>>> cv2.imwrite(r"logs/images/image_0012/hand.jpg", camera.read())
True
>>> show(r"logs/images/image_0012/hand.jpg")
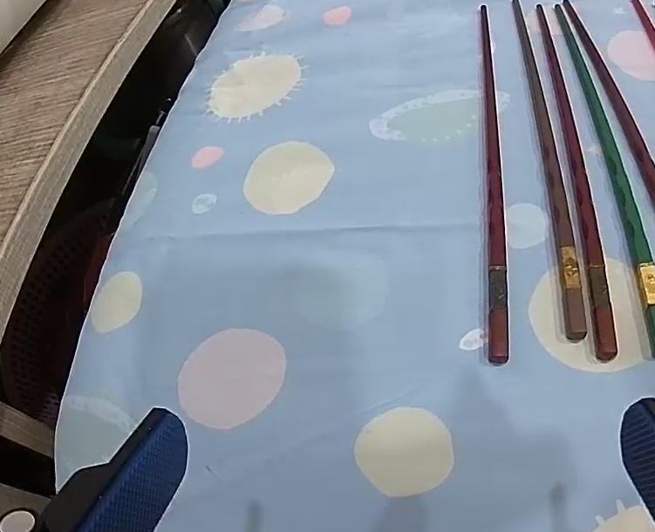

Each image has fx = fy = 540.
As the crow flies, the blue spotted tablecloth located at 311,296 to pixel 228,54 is 22 centimeters.
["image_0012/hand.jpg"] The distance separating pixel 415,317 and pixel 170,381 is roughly 11 centimeters.
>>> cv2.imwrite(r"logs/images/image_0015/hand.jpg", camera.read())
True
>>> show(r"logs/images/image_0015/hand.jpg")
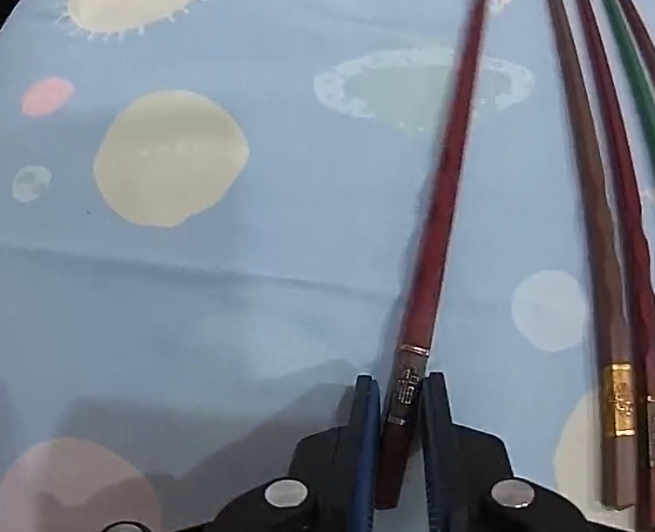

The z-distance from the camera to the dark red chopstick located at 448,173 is 15 centimeters.
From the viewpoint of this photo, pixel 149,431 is 13 centimeters away.
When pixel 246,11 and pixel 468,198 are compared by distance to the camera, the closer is pixel 468,198.
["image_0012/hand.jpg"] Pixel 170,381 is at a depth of 23 centimeters.
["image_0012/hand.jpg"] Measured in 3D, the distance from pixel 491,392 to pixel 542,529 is 6 centimeters.
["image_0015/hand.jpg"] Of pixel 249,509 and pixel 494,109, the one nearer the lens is pixel 249,509.
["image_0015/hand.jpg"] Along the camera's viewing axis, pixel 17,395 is 13 centimeters out.
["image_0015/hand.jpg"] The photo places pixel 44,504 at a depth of 12 centimeters.
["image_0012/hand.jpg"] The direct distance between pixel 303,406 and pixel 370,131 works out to 15 centimeters.
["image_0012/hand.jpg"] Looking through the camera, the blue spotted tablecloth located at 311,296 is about 23 centimeters away.
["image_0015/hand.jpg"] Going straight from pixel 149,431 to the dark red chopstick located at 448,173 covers 11 centimeters.
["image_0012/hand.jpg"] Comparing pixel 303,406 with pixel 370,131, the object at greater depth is pixel 370,131.
